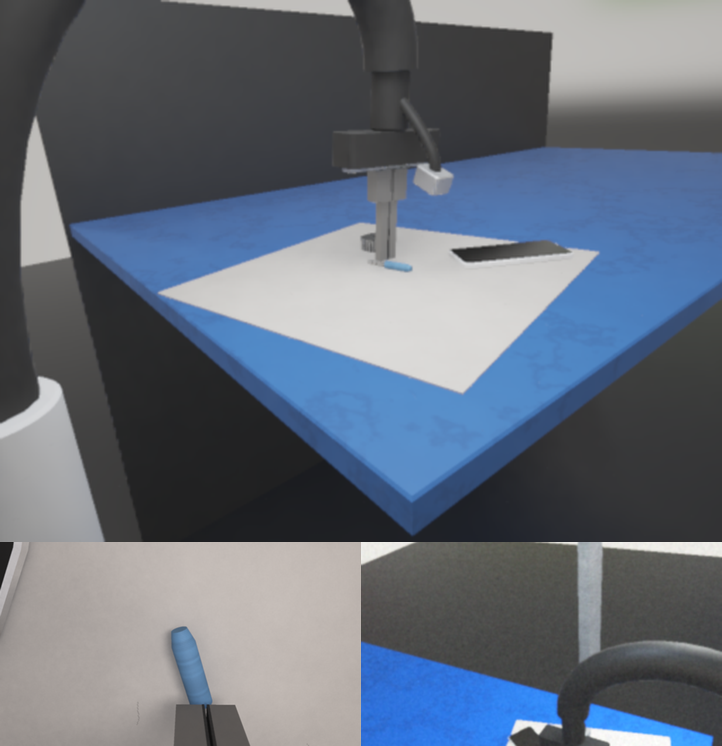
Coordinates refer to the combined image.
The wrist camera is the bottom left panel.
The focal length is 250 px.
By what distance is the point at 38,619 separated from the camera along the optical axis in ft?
0.37

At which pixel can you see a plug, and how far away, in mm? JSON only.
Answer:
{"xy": [190, 667], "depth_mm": 110}

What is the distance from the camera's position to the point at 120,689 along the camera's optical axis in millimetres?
125

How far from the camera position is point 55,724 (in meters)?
0.13

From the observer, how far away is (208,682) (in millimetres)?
125

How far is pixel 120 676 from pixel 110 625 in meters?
0.03

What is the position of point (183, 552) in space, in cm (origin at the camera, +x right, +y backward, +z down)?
(0.1, -10.3, -3.8)

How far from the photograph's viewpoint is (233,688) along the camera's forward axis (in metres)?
0.13

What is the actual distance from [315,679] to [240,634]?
4.7 cm

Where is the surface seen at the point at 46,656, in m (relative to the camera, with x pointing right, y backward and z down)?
(-0.063, -0.118, 0.006)

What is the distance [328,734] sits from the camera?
13.8cm

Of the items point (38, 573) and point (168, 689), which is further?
point (168, 689)

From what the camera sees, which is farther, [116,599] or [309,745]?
[309,745]

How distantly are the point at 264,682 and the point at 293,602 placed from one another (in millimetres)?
41

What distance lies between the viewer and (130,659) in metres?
0.12

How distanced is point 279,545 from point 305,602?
28mm

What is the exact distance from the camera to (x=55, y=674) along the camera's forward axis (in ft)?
0.40

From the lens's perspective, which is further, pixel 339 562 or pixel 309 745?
pixel 309 745
